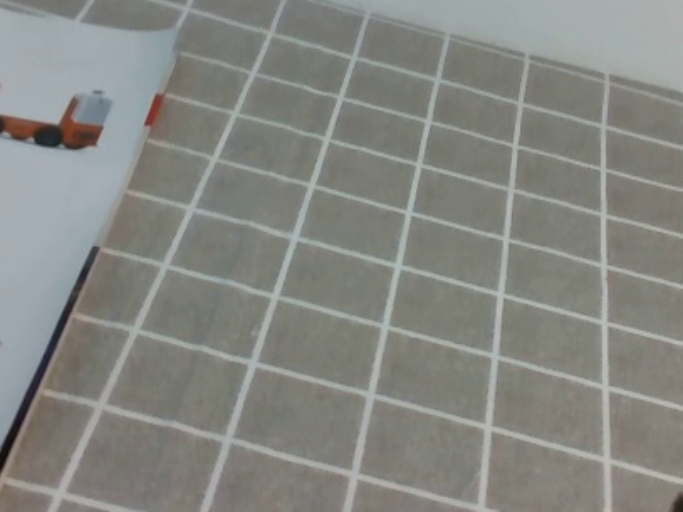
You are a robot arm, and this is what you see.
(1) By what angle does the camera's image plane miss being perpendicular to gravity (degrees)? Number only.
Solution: 47
